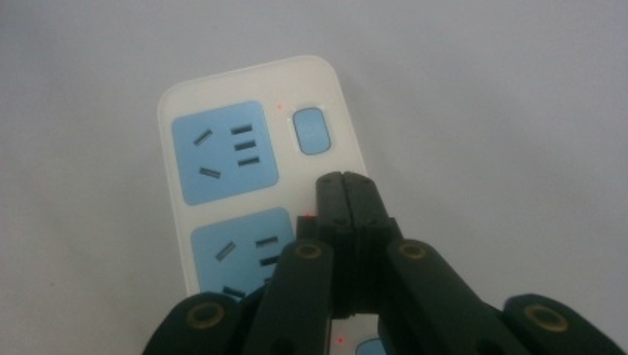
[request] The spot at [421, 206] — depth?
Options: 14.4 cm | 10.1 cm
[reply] 14.4 cm
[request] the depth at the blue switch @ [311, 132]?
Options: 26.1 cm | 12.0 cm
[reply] 12.0 cm
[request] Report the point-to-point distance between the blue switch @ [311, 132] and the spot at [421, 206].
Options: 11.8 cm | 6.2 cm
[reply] 6.2 cm
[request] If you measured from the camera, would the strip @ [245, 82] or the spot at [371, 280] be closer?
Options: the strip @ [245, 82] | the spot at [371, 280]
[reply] the spot at [371, 280]
